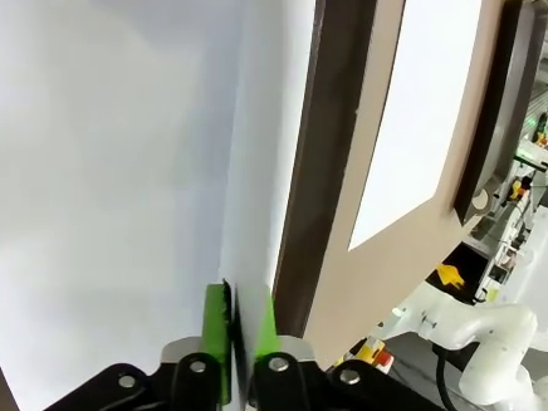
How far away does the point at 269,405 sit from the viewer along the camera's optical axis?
0.290ft

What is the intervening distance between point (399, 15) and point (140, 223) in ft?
0.86

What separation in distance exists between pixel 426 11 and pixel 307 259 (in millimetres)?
245

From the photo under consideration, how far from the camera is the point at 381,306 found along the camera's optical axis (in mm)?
654

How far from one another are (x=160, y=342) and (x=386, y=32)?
0.926 feet

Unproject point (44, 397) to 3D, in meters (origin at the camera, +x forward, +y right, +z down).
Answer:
(0.224, -0.129, 0.115)

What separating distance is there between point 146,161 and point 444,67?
370 mm

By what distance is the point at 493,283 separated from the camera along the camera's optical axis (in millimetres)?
2419

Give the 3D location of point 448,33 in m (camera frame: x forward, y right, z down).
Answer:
(0.428, 0.186, -0.175)

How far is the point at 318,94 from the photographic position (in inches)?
11.28

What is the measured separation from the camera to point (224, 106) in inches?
9.15

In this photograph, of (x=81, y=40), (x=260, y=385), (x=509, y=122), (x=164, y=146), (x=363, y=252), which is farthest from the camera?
(x=509, y=122)

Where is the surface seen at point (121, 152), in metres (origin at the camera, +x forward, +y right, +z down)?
(0.196, -0.069, -0.023)

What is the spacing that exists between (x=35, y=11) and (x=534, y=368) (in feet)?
16.41

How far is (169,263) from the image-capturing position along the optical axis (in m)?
0.25

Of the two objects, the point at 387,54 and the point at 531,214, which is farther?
the point at 531,214

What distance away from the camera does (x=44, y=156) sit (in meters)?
0.17

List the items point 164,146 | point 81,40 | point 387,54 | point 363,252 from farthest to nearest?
1. point 363,252
2. point 387,54
3. point 164,146
4. point 81,40

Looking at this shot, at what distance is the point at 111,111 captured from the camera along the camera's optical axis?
0.18m

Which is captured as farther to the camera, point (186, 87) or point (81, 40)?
point (186, 87)

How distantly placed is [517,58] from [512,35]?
16.9 cm

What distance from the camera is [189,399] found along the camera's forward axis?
3.52 inches

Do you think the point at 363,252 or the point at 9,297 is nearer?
the point at 9,297
